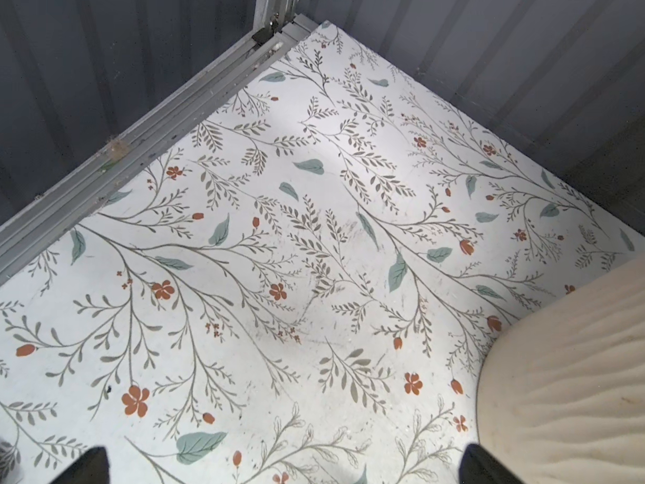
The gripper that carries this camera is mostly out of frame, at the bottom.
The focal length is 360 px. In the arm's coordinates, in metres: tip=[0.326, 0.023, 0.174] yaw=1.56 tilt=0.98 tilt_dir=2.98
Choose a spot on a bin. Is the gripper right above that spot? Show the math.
Bin: pixel (630, 385)
Where the gripper would land: (226, 471)
Error right in the picture: about 0.187 m
Error up in the picture: about 0.032 m
Picture right, in the arm's axes = (cos(yaw), sin(yaw)) = (cos(1.56), sin(1.56)) = (0.011, 1.000)
Picture up, in the arm's axes = (-sin(yaw), cos(yaw)) = (-1.000, 0.011)
Move = error right * picture right + error up * picture up = 0.187 * (0.011, 1.000) + 0.032 * (-1.000, 0.011) = (-0.030, 0.187) m
Goal = tip + move = (0.326, 0.023) + (-0.030, 0.187) = (0.296, 0.210) m
Length of the move = sqrt((-0.030)^2 + 0.187^2) = 0.189 m
Lined up (within 0.02 m)? 0.189 >= 0.02, so no
